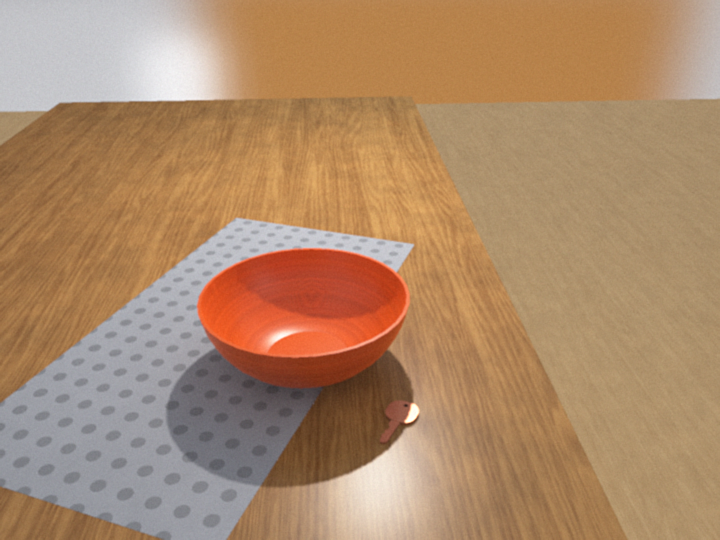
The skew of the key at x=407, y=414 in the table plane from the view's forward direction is 27°.
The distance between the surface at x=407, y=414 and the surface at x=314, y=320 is 6.7 inches.
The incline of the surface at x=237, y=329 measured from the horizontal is 47°.
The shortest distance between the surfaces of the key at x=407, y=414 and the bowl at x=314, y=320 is 1.5 inches.
